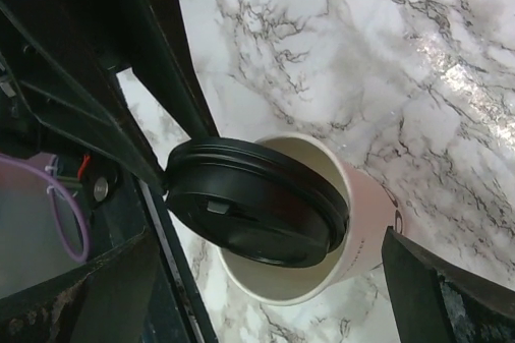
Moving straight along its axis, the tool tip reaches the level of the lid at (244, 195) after 2.0 centimetres.
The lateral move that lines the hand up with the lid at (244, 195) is 1.0 centimetres to the left.
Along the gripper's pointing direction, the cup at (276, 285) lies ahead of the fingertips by 1.9 centimetres.
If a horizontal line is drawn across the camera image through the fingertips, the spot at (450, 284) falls below it.
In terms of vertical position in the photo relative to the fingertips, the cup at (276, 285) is further down.
